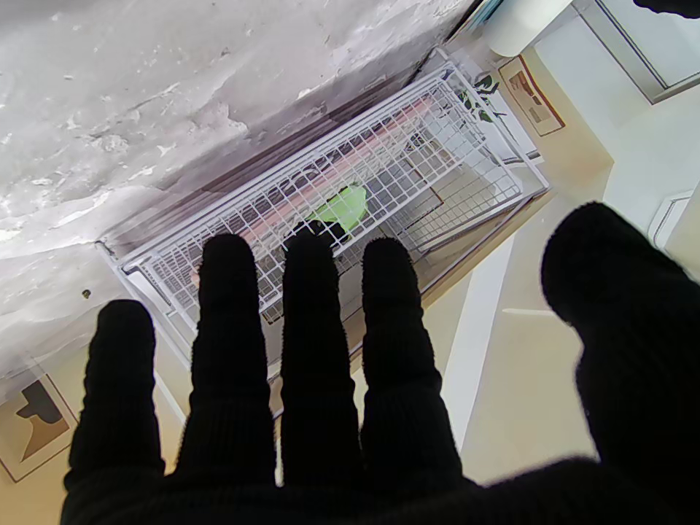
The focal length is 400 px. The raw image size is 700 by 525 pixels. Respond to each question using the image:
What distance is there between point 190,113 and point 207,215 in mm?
94

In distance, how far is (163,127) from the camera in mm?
211

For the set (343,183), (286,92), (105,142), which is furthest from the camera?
(343,183)

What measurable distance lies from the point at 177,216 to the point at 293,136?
0.117 meters

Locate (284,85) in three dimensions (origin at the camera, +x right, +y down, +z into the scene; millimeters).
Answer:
(-43, -115, 259)

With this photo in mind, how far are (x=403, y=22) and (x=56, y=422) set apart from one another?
615 millimetres

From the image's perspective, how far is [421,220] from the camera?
64.2 centimetres

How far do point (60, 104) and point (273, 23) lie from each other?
0.344 ft

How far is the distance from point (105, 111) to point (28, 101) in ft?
0.111

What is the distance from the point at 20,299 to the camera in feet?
0.877

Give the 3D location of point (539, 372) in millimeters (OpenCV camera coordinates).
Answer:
(282, 164, 602)

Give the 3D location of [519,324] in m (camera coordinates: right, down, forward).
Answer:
(0.259, 0.094, 0.619)

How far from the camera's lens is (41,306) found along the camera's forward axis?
0.990 ft

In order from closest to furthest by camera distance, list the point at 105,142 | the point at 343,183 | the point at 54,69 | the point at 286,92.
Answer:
1. the point at 54,69
2. the point at 105,142
3. the point at 286,92
4. the point at 343,183

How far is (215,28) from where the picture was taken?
173 millimetres

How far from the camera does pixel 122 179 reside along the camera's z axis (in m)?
0.226

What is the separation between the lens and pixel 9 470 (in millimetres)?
482

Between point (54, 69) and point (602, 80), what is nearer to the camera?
point (54, 69)

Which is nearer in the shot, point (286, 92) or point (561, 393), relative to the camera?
point (286, 92)

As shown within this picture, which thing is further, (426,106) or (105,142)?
(426,106)

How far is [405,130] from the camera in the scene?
0.391 meters

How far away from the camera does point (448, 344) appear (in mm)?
593
